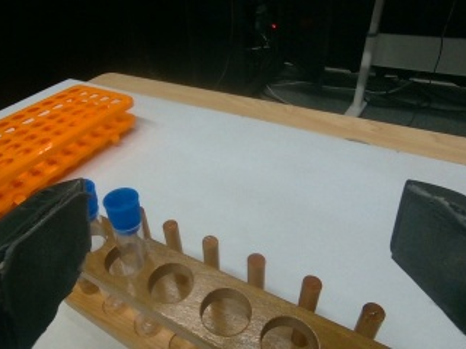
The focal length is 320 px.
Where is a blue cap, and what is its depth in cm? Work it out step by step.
Pixel: (121, 199)
Endpoints: (119, 188), (125, 233)
Apparent size = sqrt((125 - 119)**2 + (233 - 188)**2) = 45 px
True size ~ 2.1 cm
Depth = focal length * true size / apparent size = 320 * 2.1 / 45 = 14.9 cm
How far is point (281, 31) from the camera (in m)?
2.00
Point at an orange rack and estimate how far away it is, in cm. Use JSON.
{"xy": [18, 154], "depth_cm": 33.9}
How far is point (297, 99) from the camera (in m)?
1.85
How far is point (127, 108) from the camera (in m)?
0.42
